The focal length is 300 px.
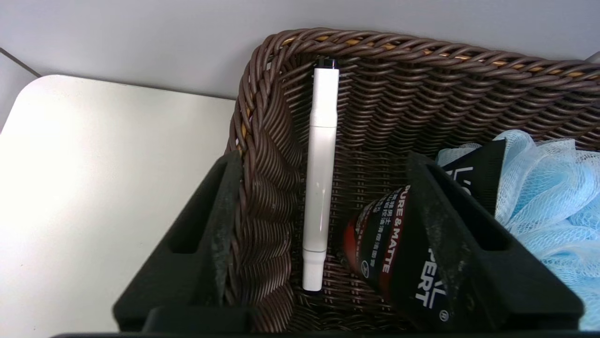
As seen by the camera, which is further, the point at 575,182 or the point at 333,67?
the point at 333,67

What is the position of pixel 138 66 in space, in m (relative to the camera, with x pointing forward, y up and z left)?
(0.246, 0.086, 0.132)

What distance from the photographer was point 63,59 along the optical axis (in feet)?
0.835

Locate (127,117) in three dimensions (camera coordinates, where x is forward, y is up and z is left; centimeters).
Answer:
(26.7, 4.7, 15.3)

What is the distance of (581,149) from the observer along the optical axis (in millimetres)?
218

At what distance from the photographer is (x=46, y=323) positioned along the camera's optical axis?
0.220 meters

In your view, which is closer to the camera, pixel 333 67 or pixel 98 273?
pixel 333 67

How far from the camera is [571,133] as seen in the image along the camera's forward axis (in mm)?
205

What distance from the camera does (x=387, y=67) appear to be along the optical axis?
0.172m

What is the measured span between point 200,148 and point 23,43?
0.518ft

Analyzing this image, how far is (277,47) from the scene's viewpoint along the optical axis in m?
0.156

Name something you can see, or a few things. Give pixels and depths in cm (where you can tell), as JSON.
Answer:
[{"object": "black tube", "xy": [379, 253]}, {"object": "blue bath sponge", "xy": [549, 188], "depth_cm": 13.0}, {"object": "dark basket", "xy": [375, 52], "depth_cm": 16.2}, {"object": "white pen", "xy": [319, 178], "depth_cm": 17.4}]

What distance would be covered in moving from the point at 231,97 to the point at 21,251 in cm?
20.6

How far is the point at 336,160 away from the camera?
0.254m

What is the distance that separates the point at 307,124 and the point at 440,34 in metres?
0.100

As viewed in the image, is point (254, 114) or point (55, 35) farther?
point (55, 35)

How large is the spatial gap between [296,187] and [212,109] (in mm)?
109

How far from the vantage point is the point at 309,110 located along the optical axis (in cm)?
20.5
